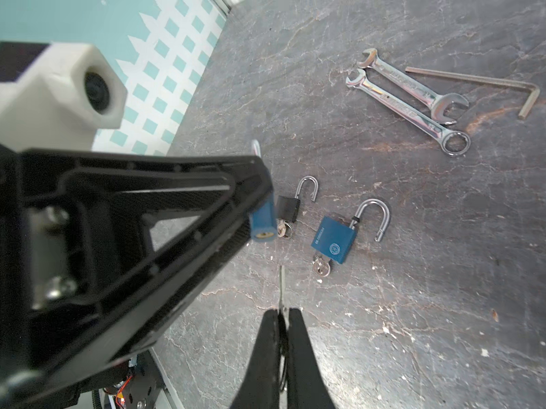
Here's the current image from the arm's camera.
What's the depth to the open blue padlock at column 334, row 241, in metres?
0.232
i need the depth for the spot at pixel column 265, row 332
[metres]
0.080
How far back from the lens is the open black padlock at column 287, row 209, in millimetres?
287
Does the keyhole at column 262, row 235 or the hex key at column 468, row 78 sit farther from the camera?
hex key
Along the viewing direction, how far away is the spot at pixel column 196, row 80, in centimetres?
67.4
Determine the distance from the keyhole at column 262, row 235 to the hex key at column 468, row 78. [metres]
0.247
